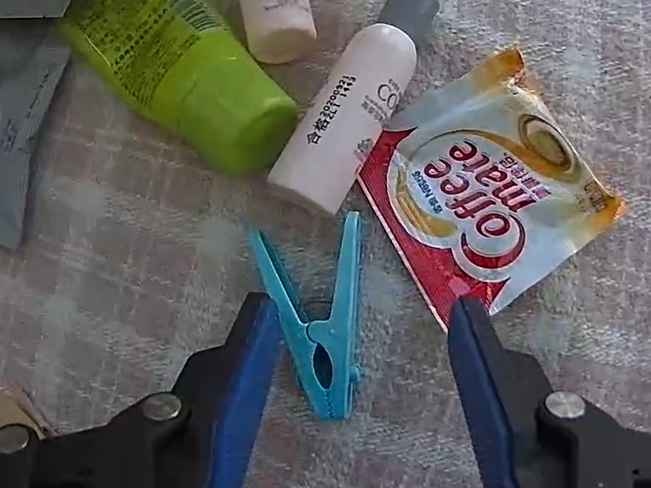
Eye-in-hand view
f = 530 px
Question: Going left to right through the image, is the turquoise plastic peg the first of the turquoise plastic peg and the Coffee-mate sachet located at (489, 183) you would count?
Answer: yes

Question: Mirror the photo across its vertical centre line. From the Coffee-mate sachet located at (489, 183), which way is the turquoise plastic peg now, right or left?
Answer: right

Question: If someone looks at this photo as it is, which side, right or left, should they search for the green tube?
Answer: left

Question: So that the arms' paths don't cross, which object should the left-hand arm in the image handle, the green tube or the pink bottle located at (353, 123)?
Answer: the green tube

